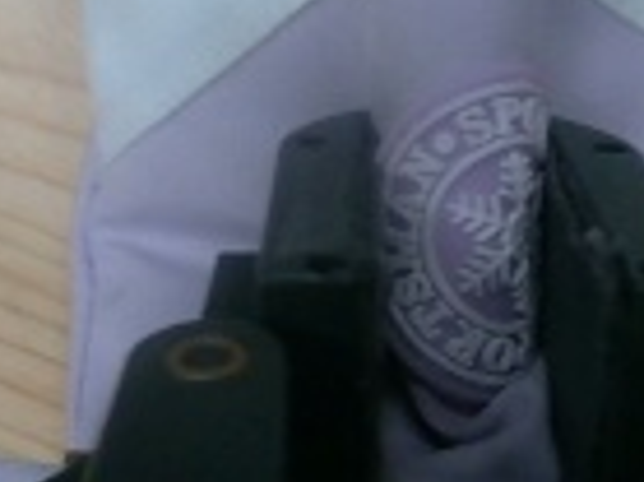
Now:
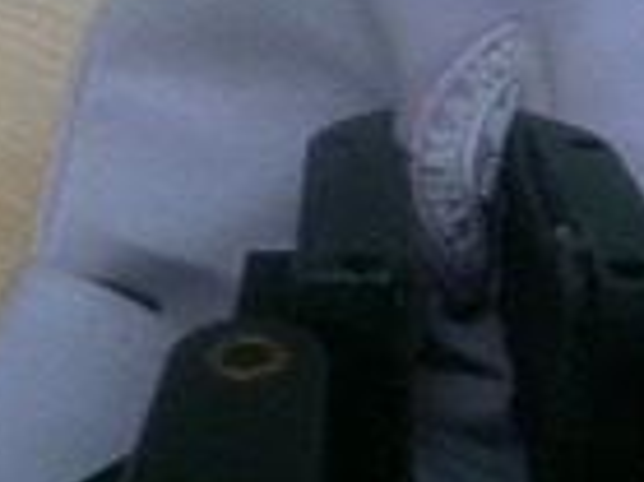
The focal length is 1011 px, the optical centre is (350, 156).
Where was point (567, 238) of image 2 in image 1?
on the gripper
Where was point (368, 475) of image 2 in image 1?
on the gripper
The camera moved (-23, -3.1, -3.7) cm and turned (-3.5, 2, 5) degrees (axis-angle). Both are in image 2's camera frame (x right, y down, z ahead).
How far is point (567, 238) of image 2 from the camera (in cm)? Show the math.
In image 1: it moves with the camera, so can't triangulate
Estimated depth ≈ 8.1 cm
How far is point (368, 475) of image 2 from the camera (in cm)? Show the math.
In image 1: it moves with the camera, so can't triangulate
Estimated depth ≈ 7.9 cm
